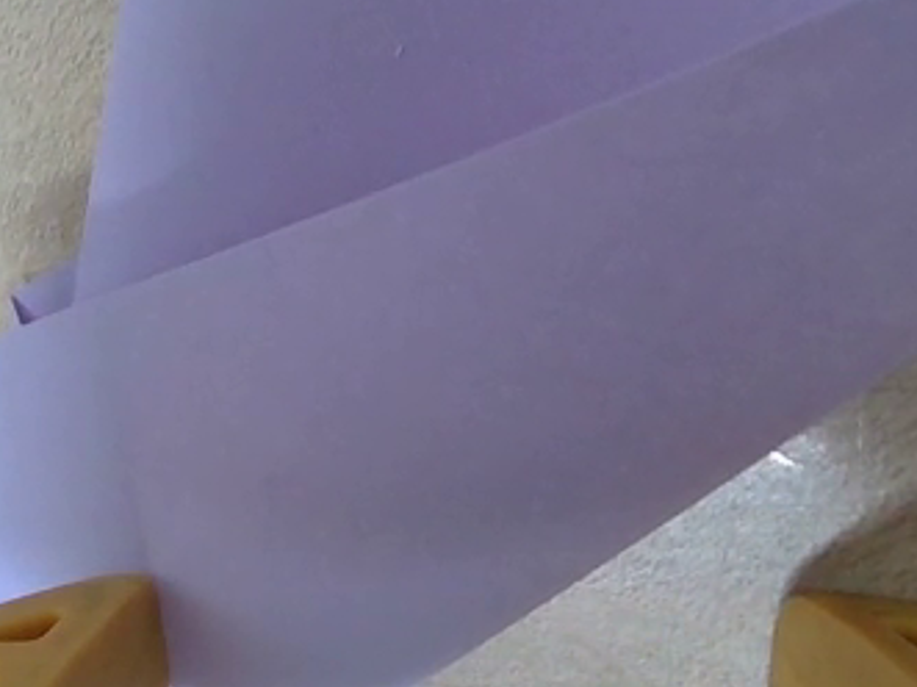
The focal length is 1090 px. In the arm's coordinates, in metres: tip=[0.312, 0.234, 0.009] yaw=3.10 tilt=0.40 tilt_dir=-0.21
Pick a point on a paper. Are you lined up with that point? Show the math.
Paper: pixel (530, 175)
Where the gripper would land: (486, 625)
Error right in the image ≈ 0.003 m
Error up in the image ≈ 0.040 m
Image right, in the arm's axes = (cos(yaw), sin(yaw)) = (cos(3.10), sin(3.10)) = (-0.999, 0.042)
Image up, in the arm's axes = (-sin(yaw), cos(yaw)) = (-0.042, -0.999)
Move = error right × image right + error up × image up = 0.003 × (-0.999, 0.042) + 0.040 × (-0.042, -0.999) = (-0.005, -0.040) m
New position = tip + move = (0.312, 0.234) + (-0.005, -0.040) = (0.307, 0.194) m
Length of the move = √((-0.005)² + (-0.040)²) = 0.040 m
Lined up (within 0.02 m)? 0.040 ≥ 0.02, so no
